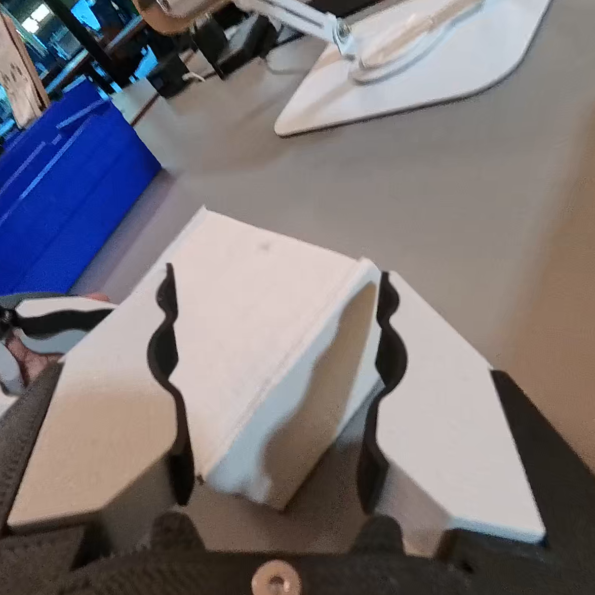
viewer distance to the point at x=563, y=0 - 11.0 inches
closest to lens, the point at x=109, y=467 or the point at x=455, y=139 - the point at x=109, y=467
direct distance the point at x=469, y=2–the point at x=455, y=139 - 5.9 inches
